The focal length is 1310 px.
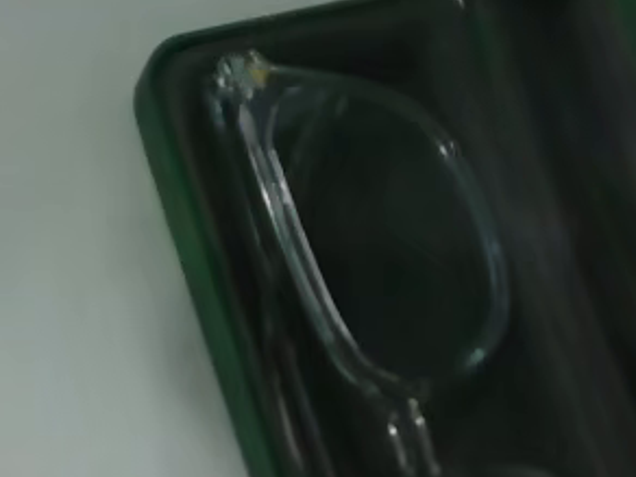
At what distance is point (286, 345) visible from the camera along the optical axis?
22.5 cm

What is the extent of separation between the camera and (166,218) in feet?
0.820

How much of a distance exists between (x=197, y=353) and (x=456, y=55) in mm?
74

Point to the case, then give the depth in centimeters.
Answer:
[210, 286], 22.8 centimeters

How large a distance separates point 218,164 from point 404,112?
0.037 m

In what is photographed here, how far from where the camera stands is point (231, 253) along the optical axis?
0.747 ft

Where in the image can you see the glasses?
[404, 434]

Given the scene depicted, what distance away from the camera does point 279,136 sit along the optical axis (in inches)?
9.27

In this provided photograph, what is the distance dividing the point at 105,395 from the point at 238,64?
65mm

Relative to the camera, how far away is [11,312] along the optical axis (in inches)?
9.30

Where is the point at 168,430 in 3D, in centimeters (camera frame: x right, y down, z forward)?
(-2.7, 3.5, 24.0)

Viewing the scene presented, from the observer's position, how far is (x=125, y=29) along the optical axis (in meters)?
0.259

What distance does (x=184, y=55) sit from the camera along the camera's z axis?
23.8 cm

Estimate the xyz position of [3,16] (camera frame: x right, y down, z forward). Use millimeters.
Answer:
(-60, -43, 251)

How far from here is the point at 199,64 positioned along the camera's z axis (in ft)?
0.779

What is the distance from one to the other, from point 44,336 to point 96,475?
0.027 m
